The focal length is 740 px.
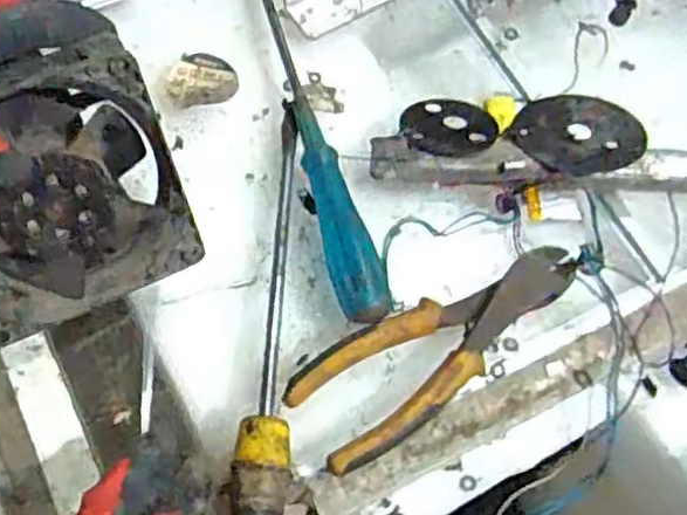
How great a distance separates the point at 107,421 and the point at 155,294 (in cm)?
7.2

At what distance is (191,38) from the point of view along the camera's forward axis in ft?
1.550

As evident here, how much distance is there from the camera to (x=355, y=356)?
15.27 inches

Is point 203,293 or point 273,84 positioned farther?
point 273,84

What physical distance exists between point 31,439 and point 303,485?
14.1 centimetres

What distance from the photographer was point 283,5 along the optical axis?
1.563 feet

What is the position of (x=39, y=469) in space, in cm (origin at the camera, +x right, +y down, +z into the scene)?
(-15.6, 10.9, 36.9)

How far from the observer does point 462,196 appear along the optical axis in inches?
17.13

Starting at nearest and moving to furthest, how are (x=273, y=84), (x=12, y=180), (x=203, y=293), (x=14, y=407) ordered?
(x=12, y=180) → (x=14, y=407) → (x=203, y=293) → (x=273, y=84)

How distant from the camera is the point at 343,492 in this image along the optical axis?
1.220ft

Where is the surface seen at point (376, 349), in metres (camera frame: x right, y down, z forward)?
(0.017, 0.048, 0.393)

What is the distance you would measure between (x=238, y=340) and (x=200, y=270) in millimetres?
45

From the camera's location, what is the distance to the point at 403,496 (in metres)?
0.393

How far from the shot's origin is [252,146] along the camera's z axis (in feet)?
1.463

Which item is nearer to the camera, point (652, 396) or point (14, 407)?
point (14, 407)

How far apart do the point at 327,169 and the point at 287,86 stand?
7.2 cm

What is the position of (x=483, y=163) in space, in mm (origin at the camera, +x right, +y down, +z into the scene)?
(78, -53, 421)

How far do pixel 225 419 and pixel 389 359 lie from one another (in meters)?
0.093

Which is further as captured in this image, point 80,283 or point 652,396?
point 652,396

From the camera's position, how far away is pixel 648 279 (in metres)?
0.440

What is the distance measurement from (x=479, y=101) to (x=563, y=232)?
0.099m

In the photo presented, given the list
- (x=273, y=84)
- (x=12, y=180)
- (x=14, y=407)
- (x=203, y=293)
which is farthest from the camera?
(x=273, y=84)

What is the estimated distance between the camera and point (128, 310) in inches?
15.63
